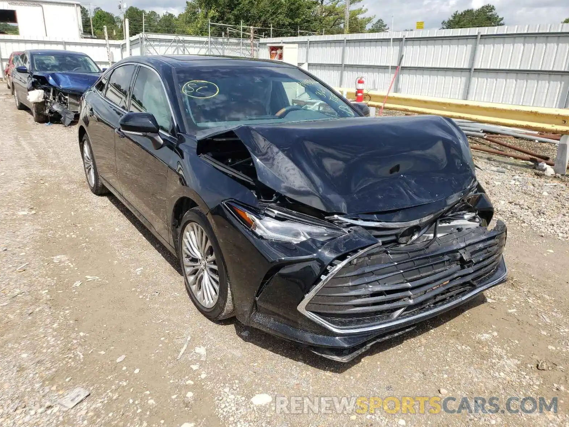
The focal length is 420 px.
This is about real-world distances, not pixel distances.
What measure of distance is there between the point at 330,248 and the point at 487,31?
15920mm

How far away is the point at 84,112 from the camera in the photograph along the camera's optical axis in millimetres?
5367

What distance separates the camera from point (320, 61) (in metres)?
21.3

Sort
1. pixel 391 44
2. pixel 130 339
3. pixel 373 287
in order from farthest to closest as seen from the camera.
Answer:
1. pixel 391 44
2. pixel 130 339
3. pixel 373 287

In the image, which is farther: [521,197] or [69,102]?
[69,102]

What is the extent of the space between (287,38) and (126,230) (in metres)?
21.4

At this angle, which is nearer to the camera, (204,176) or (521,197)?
(204,176)

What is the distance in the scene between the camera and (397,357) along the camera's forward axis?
2675 millimetres

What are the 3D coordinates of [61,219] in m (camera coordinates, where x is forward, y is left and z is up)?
(4.80, 2.53, -0.07)

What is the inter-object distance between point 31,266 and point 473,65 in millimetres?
15954

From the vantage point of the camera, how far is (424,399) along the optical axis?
2.36 m

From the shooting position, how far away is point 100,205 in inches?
208

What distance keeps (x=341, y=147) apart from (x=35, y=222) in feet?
12.3

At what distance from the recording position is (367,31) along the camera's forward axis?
176 ft

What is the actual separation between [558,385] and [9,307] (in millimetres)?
3691

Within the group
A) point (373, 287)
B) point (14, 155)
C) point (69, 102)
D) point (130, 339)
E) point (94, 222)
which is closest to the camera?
point (373, 287)

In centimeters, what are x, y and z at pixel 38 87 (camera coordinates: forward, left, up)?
(1072, 623, 317)

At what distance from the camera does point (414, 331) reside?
2.92 meters

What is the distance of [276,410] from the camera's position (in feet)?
7.47

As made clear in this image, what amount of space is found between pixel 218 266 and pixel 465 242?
1.55 m

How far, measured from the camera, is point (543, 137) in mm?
8232

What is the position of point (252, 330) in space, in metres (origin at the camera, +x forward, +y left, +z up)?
(2.92, 0.22, -0.81)
